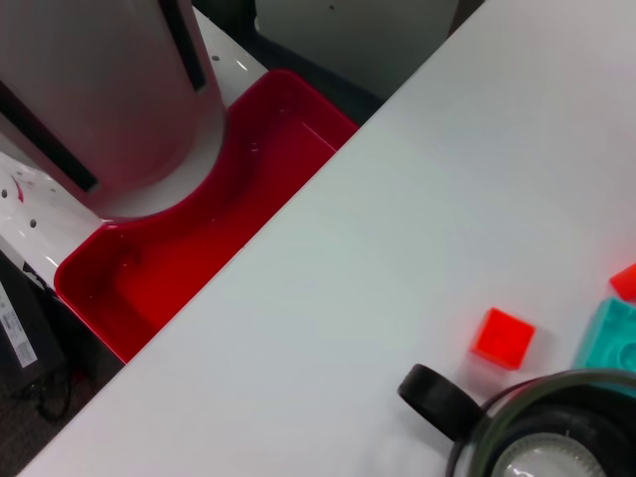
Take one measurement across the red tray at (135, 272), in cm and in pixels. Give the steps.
Actual size ≈ 36.5 cm
Edge pixels: (85, 322), (315, 92)
Apparent size = √((315 - 85)² + (322 - 92)²) = 325 px
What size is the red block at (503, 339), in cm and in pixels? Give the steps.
Actual size ≈ 1.7 cm
Edge pixels: (493, 362), (514, 317)
Apparent size = √((514 - 493)² + (362 - 317)²) = 50 px
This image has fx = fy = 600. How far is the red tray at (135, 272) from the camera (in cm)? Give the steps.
Distance from the camera = focal length × actual size / apparent size = 600 × 36.5 / 325 = 67.4 cm
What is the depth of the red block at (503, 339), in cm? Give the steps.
Distance from the camera = focal length × actual size / apparent size = 600 × 1.7 / 50 = 20.4 cm
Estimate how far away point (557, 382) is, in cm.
16.0
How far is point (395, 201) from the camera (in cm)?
22.4
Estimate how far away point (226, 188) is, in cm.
73.0
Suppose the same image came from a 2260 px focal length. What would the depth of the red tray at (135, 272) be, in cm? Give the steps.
Distance from the camera = focal length × actual size / apparent size = 2260 × 36.5 / 325 = 253.8 cm
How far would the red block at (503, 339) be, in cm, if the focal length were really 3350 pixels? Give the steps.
Distance from the camera = focal length × actual size / apparent size = 3350 × 1.7 / 50 = 113.9 cm
